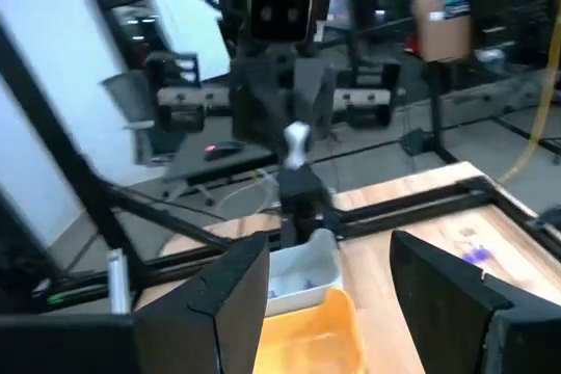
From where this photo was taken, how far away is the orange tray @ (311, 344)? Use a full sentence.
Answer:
As far as I can tell, the orange tray @ (311, 344) is 18.9 inches from the camera.
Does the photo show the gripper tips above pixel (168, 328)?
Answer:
Yes.
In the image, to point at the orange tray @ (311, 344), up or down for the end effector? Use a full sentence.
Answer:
For the jaws to point directly at the orange tray @ (311, 344), the camera frame direction is down.
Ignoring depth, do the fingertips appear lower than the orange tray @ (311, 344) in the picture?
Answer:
No.
